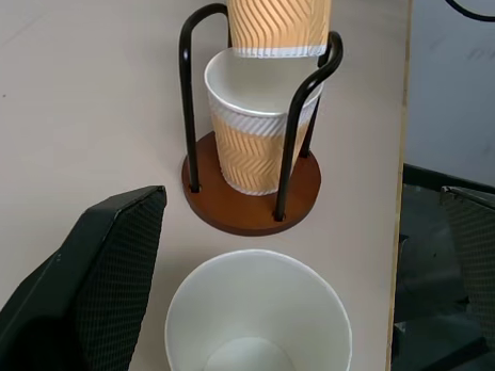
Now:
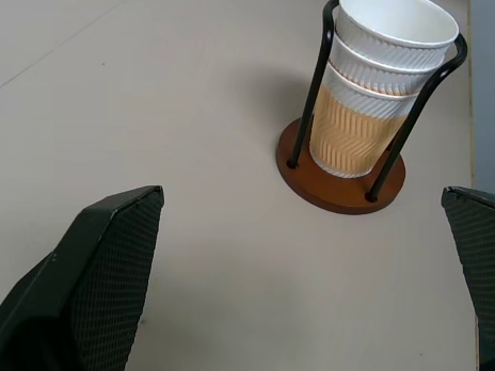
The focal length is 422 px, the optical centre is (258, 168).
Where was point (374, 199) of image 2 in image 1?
[282, 218]
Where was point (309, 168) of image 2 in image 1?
[216, 190]
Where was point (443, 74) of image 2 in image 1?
[310, 85]
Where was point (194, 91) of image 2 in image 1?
[102, 115]
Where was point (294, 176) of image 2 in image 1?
[198, 201]
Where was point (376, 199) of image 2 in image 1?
[283, 217]
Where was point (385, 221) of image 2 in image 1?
[300, 237]
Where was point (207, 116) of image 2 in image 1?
[114, 142]
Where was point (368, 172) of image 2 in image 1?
[278, 187]
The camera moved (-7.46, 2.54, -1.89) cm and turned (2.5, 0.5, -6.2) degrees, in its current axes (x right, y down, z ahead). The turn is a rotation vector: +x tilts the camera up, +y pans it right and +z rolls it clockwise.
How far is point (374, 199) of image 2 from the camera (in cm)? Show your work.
Match in image 1: (282, 218)
Lens distortion: small
Without the rotation = (282, 218) rotated by (-2.5, -0.5, 6.2) degrees = (272, 239)
Shift in x = 272 - 374 = -102 px
Pixels from centre = 272 - 258 = 14 px
Depth = (focal length * move right - pixels from centre * move ahead) / shift = (422 * (-7.46) - 14 * (-1.89)) / (-102) = (-3148.12 - (-26.46)) / (-102) = -3121.66 / (-102) = 30.6 cm
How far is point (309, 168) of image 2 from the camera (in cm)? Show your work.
Match in image 1: (216, 190)
Lens distortion: small
Without the rotation = (216, 190) rotated by (-2.5, -0.5, 6.2) degrees = (209, 204)
Shift in x = 209 - 309 = -100 px
Pixels from centre = 209 - 258 = -49 px
Depth = (focal length * move right - pixels from centre * move ahead) / shift = (422 * (-7.46) - (-49) * (-1.89)) / (-100) = (-3148.12 - 92.61) / (-100) = -3240.73 / (-100) = 32.4 cm
